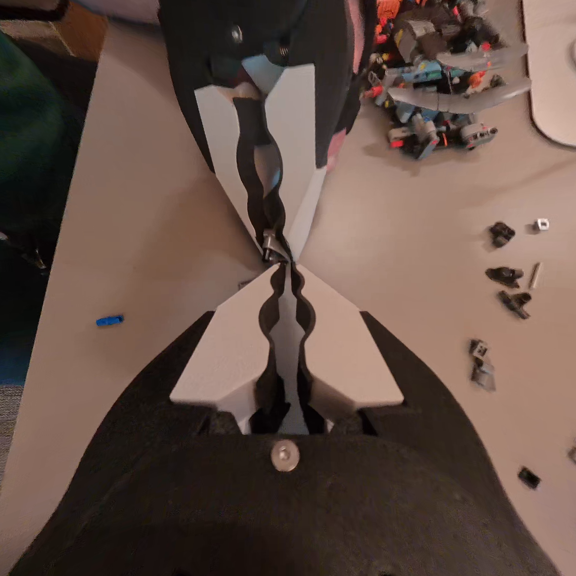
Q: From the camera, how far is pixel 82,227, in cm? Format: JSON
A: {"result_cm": 18.3}
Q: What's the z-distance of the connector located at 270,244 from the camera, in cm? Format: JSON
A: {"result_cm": 15.5}
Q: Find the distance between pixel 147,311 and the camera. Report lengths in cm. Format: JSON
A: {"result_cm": 16.8}
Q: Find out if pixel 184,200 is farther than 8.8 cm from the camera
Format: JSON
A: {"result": true}
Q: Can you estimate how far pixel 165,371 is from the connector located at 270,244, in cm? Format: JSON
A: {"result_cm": 10.2}
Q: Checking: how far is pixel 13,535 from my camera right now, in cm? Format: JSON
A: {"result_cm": 13.2}
